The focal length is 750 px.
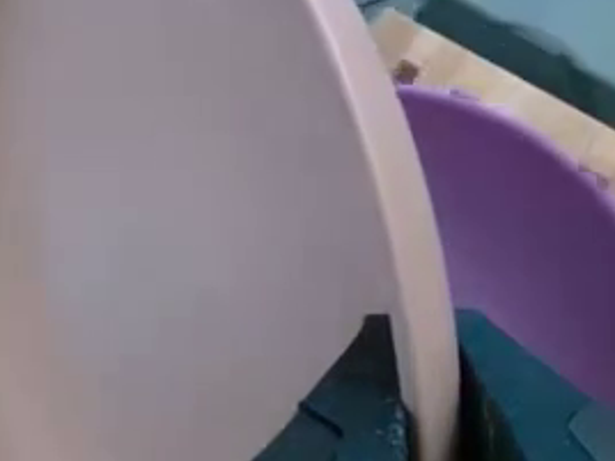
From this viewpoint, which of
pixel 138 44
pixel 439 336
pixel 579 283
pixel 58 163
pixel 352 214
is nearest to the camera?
pixel 439 336

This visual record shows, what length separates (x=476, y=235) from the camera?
0.750 feet

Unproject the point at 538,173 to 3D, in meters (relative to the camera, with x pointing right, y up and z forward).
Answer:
(0.066, 0.016, 0.209)

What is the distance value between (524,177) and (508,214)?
13 mm

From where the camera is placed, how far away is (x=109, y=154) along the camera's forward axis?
0.539ft

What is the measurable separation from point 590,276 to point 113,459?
5.32 inches

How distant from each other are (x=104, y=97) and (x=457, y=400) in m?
0.110

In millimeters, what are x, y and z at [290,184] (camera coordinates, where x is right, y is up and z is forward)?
(-3, 8, 127)

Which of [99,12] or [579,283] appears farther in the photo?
[579,283]

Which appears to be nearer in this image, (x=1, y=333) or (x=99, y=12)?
(x=99, y=12)

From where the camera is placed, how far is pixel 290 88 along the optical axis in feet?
0.399

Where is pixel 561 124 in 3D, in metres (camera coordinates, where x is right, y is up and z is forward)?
(0.090, 0.037, 0.257)

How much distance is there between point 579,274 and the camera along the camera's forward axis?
21.0cm

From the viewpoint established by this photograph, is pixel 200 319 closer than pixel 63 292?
Yes

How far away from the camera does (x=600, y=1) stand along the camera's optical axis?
4.423ft

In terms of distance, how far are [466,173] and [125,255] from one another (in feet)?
0.351

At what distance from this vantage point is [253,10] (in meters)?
0.123

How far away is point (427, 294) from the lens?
8.1 cm

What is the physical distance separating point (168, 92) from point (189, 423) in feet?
0.221

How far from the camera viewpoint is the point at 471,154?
0.219 metres

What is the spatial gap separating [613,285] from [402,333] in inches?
5.68

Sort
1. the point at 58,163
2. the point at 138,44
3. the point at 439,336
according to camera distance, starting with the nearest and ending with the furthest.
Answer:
the point at 439,336, the point at 138,44, the point at 58,163

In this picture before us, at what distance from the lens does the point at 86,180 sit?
6.74 inches
